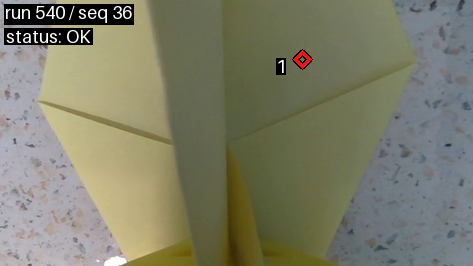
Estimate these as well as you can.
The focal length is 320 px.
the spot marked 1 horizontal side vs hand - Right.
